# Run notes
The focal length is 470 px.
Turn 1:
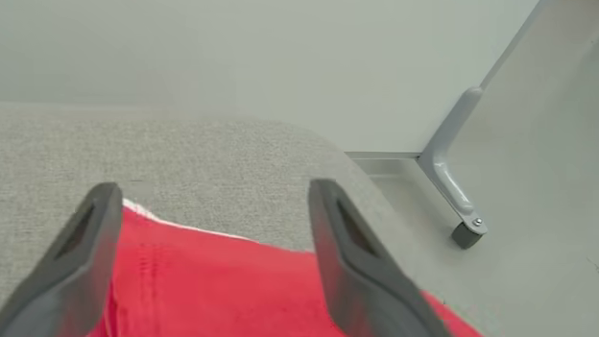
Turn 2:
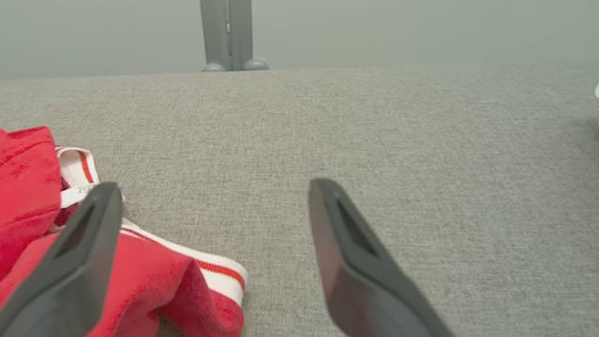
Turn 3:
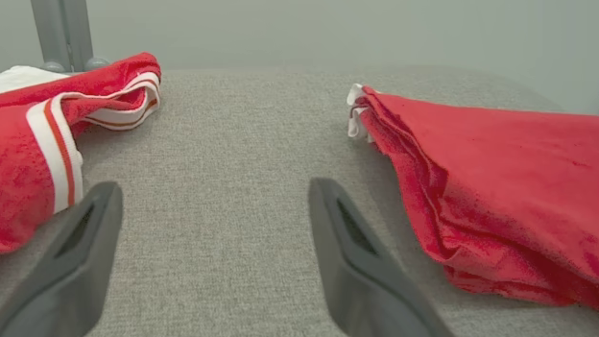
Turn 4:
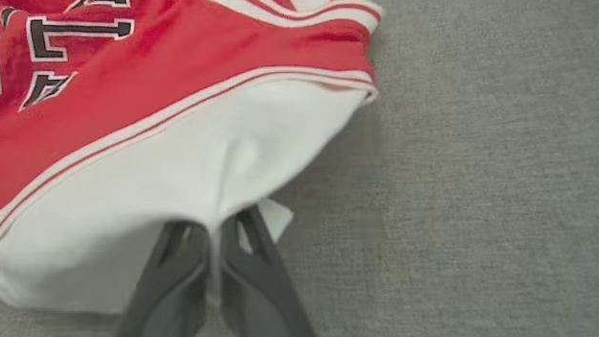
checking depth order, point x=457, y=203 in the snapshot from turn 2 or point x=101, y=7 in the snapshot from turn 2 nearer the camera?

Point x=457, y=203 in the snapshot from turn 2.

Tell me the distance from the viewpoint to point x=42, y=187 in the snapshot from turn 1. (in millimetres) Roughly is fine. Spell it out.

Two hundred forty-three millimetres.

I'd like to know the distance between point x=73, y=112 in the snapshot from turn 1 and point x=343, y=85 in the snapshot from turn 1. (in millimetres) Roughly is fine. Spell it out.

Five hundred seventy-one millimetres.

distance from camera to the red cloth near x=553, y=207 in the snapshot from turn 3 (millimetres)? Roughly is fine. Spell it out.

Two hundred twenty-four millimetres.

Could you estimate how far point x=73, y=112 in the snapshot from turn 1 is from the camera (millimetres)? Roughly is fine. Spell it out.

Three hundred eight millimetres.

